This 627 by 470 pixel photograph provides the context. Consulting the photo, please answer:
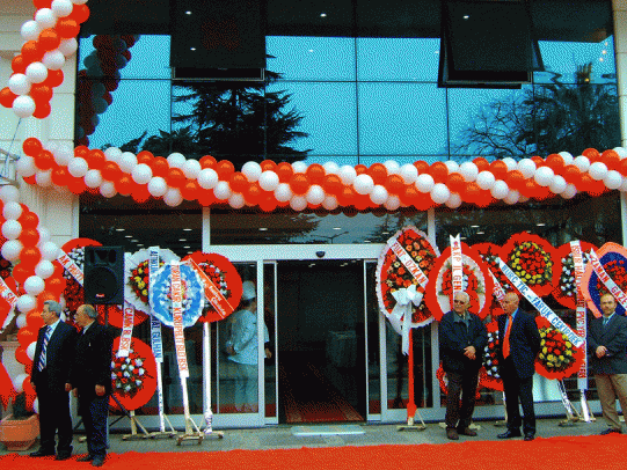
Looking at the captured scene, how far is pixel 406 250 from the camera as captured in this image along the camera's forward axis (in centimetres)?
933

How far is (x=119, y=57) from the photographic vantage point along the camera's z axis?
9699mm

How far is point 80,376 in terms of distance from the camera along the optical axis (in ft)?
24.6

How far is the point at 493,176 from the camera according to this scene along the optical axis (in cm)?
911

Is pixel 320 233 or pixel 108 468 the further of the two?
pixel 320 233

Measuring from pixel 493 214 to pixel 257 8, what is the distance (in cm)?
433

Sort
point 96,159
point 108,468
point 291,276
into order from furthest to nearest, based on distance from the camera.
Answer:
point 291,276
point 96,159
point 108,468

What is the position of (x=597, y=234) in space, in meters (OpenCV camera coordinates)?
(4.03, -0.01, 10.05)

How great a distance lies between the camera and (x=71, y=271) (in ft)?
29.1

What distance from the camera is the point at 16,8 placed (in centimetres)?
960

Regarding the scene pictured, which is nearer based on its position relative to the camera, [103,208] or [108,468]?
[108,468]

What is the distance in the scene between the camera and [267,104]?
31.9 feet

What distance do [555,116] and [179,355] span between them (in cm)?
611

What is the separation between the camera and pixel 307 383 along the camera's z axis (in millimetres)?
13077

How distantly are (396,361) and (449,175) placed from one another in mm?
2585

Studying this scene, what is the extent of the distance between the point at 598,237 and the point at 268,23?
218 inches

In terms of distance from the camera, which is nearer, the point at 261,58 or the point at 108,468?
the point at 108,468

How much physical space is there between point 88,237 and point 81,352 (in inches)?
92.9

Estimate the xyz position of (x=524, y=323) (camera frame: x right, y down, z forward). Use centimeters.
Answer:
(251, 105, 845)

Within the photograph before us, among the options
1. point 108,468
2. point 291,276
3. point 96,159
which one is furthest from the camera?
point 291,276

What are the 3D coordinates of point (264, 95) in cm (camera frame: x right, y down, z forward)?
(-66, -191, 976)

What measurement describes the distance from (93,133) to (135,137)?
556mm

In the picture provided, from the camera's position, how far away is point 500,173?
9.15 m
